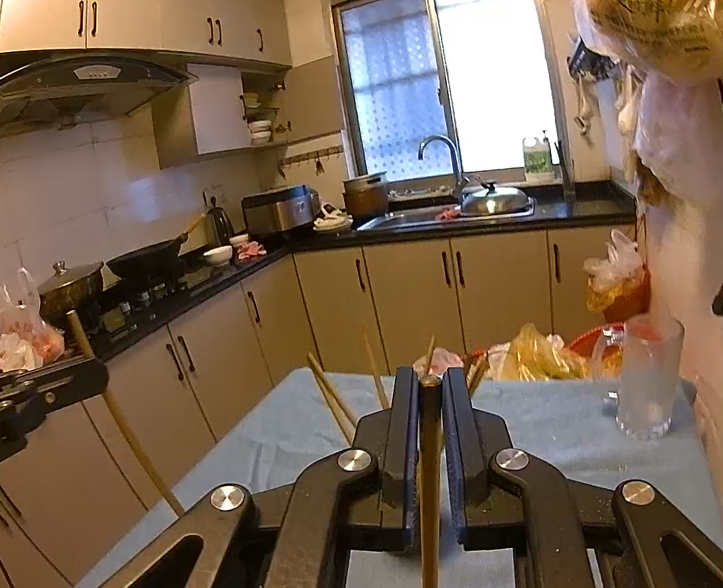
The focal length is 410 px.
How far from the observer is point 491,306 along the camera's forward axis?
151.9cm

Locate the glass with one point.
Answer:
[647, 378]

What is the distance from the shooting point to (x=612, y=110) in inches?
46.85

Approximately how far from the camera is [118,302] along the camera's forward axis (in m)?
1.302

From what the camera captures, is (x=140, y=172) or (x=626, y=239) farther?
(x=140, y=172)

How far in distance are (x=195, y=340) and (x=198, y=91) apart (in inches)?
41.81

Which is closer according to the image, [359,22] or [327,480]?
[327,480]

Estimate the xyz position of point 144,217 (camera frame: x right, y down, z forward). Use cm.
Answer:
(-100.1, -32.5, 166.0)

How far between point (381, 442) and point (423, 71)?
7.240 ft

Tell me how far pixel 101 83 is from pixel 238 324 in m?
0.992

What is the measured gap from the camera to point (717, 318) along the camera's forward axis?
53.4cm

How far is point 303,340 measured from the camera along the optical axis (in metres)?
1.871

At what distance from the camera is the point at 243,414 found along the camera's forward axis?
58.49 inches

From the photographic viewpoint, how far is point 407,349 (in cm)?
175.7

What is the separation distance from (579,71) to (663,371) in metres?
1.542

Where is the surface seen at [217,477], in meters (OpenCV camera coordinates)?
(-0.220, 0.268, 0.536)

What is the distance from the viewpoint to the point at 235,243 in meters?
1.826

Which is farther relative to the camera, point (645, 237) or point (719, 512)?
point (645, 237)
